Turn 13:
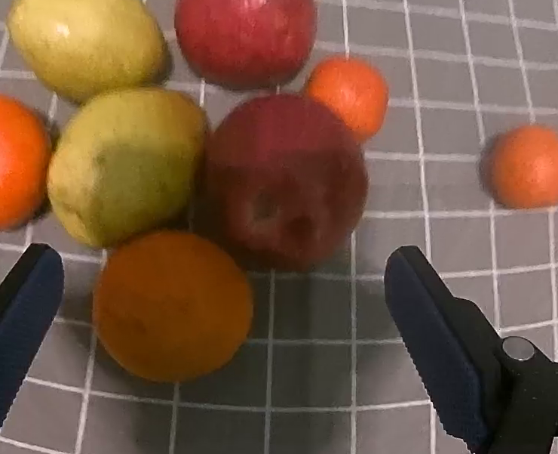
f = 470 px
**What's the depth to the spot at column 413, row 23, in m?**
0.258 meters

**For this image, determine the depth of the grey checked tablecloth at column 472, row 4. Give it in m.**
0.262 meters

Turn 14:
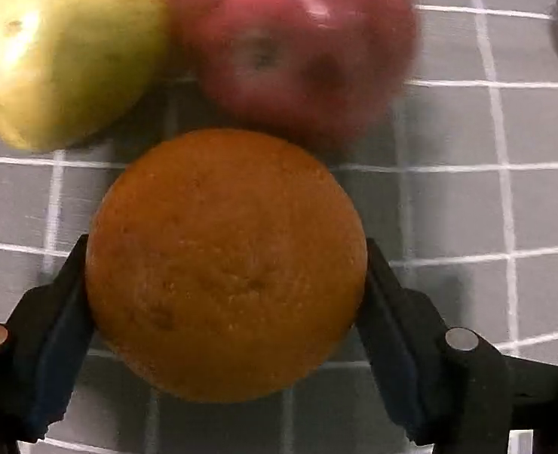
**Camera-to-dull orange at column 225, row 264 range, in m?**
0.084 meters

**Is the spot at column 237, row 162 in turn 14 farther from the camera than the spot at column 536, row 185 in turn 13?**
no

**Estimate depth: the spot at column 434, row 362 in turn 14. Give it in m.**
0.078 meters

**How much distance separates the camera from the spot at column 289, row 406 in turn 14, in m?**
0.147 meters

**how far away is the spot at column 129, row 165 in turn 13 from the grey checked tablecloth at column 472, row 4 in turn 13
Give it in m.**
0.240 meters

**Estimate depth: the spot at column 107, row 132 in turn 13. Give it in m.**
0.166 meters

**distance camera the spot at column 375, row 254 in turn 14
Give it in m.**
0.109 meters

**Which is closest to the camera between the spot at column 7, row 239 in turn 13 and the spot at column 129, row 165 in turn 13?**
the spot at column 129, row 165 in turn 13

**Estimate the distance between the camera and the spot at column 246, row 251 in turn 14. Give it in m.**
0.085 meters

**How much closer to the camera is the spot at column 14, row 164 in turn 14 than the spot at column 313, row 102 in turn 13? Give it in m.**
0.033 meters

